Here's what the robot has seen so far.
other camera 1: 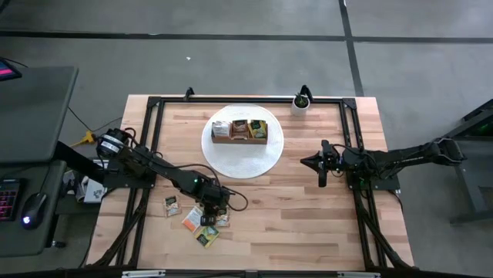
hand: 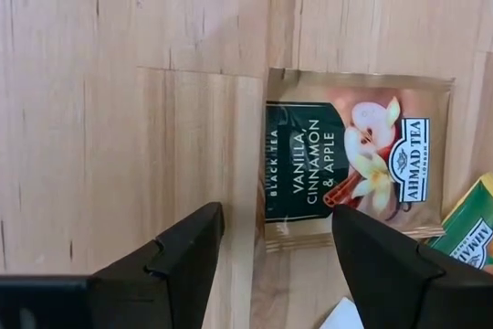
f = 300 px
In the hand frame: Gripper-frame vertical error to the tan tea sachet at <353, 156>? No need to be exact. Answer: 0.02 m up in the wrist view.
